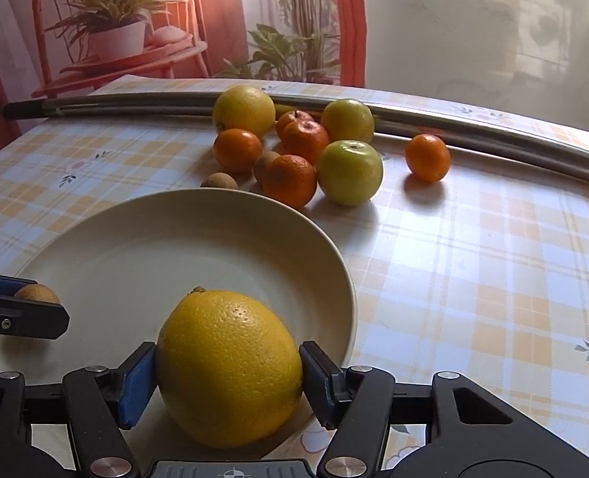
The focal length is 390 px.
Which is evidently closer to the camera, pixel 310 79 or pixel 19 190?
pixel 19 190

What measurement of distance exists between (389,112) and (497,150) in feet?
0.348

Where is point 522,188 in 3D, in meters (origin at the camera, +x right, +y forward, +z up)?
(0.194, 0.297, 0.043)

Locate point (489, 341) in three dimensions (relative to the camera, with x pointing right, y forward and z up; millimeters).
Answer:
(106, 191, -52)

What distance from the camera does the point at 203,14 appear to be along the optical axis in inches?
34.88

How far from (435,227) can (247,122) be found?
175 millimetres

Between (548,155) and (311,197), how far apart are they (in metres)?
0.229

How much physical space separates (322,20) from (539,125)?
810mm

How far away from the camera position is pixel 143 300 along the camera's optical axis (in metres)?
0.218

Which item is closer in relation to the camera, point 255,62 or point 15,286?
point 15,286

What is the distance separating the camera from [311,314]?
20.1 cm

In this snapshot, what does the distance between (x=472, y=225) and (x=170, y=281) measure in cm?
20.6

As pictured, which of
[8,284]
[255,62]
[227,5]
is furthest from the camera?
[255,62]

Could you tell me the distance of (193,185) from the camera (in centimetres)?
31.6

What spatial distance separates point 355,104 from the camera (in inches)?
12.71

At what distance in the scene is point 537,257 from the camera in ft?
0.771

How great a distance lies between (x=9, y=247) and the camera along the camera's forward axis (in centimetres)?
26.8

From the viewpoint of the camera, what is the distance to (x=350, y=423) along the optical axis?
0.241 ft

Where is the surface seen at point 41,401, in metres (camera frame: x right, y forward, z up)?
(-0.058, 0.074, -0.038)

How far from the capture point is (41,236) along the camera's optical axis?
0.277 meters

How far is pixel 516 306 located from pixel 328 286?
0.379ft

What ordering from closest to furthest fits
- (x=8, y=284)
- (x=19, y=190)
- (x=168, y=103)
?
(x=8, y=284)
(x=19, y=190)
(x=168, y=103)

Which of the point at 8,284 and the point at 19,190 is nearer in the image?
the point at 8,284
